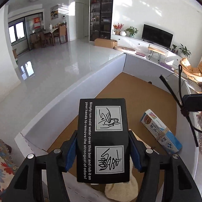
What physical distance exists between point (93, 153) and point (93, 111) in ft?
0.15

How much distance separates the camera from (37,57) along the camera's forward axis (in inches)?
91.56

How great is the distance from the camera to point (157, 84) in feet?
1.26

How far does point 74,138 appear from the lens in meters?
0.09

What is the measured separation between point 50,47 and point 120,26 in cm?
263.3

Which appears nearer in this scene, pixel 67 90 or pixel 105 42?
pixel 67 90

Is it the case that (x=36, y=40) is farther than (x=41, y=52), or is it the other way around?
(x=36, y=40)

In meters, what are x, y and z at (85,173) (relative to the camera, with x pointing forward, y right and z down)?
(0.073, -0.015, 0.070)

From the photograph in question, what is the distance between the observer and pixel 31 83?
4.515 ft

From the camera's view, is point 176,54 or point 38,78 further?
point 176,54

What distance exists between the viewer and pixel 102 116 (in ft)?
0.34

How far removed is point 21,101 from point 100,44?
2473 mm

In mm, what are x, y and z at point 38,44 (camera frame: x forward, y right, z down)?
(3183, -2875, -2709)

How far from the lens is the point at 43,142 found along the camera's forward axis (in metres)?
0.17

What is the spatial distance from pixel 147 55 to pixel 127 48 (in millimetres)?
631

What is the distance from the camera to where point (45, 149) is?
0.18 meters

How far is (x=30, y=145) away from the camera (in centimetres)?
13.4

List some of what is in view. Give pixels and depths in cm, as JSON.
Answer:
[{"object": "black box", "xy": [102, 139], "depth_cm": 9.0}, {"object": "blue-and-white packet", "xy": [160, 129], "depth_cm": 19.4}, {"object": "container", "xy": [73, 88], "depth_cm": 21.5}]
